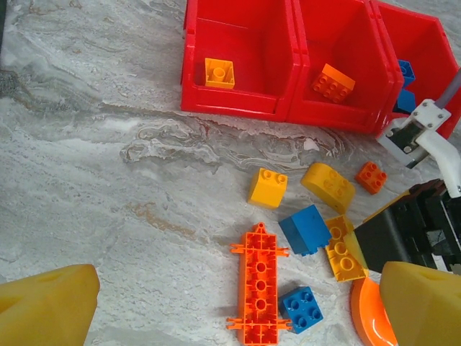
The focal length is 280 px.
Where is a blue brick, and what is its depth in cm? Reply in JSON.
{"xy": [306, 232], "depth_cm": 28.0}
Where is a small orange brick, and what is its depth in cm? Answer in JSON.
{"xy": [372, 178], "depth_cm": 35.6}
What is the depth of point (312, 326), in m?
0.28
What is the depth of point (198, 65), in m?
0.36
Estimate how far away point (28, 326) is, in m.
0.07
